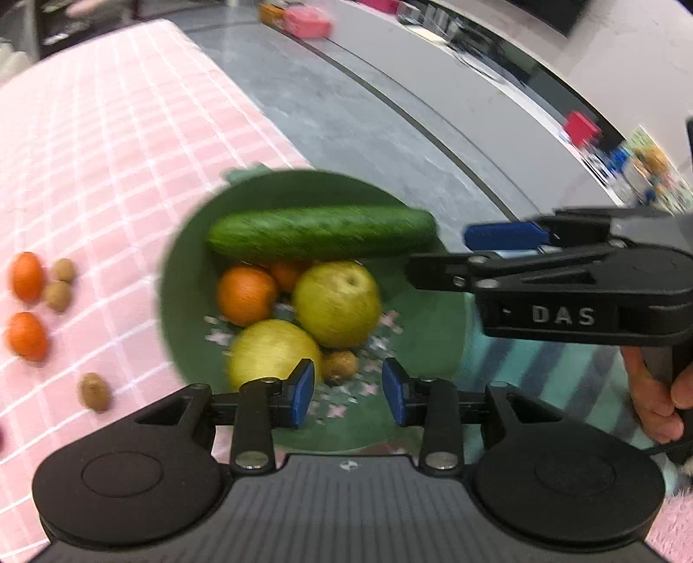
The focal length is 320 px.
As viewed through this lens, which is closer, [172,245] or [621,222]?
[621,222]

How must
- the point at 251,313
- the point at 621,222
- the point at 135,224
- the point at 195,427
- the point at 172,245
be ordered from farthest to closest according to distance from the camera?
the point at 135,224
the point at 251,313
the point at 172,245
the point at 621,222
the point at 195,427

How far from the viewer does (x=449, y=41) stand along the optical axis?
1.207 meters

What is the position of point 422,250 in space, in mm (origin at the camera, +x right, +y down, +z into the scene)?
(53, -28, 225)

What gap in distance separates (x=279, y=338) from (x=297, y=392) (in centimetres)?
7.9

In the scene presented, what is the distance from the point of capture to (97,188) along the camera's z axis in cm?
26.4

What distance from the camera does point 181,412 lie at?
0.083 m

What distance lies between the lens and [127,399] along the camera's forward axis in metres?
0.189

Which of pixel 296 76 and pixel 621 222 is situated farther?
pixel 296 76

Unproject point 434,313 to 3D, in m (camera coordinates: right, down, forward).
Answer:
(0.063, 0.018, 0.231)

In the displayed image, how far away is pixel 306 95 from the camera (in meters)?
1.157

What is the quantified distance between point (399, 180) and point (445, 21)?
3.529 ft

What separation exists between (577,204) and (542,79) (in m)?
0.700

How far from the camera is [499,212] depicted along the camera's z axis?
1.063 meters

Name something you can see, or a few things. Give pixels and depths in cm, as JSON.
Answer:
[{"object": "cucumber", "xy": [320, 231], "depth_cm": 20.0}, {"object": "small brown fruit", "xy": [341, 364], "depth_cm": 22.4}, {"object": "green bowl", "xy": [182, 277], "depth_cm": 18.5}]

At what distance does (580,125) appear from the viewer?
908mm

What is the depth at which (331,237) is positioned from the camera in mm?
202

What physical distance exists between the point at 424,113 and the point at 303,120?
60.1 cm
